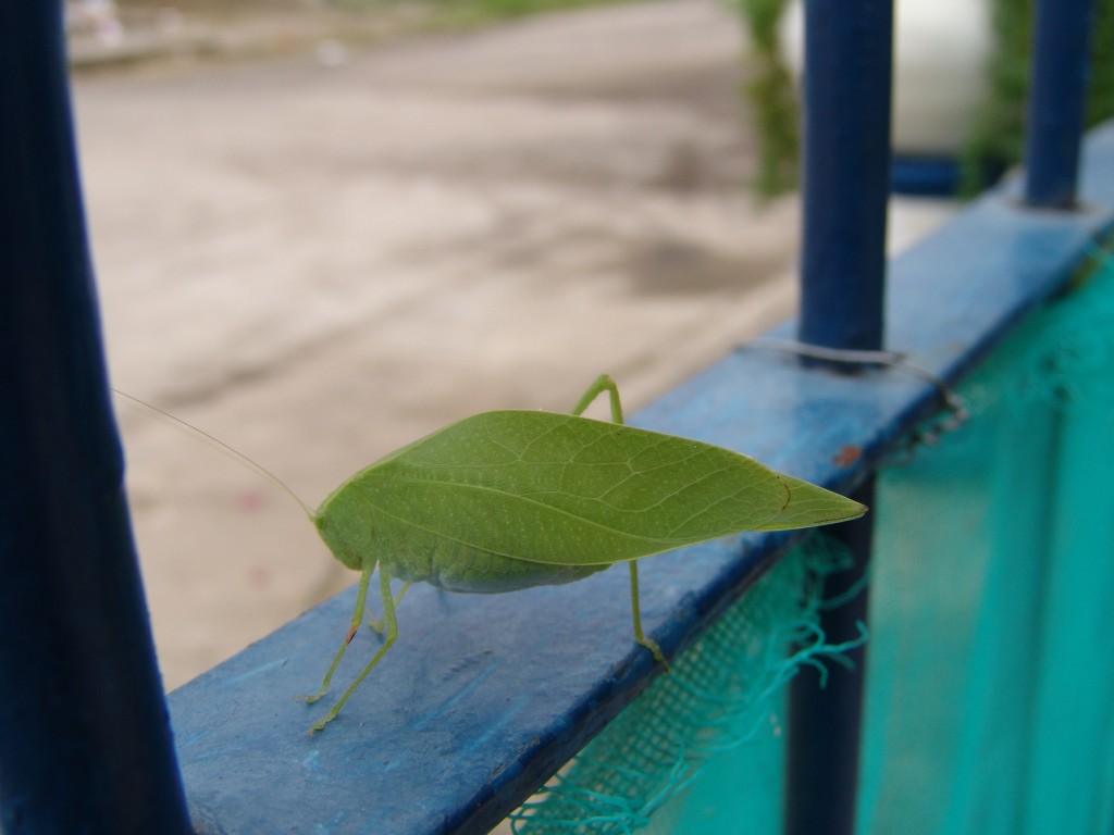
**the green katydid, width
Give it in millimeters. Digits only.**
15

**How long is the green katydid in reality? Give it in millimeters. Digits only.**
47

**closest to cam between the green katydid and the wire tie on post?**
green katydid

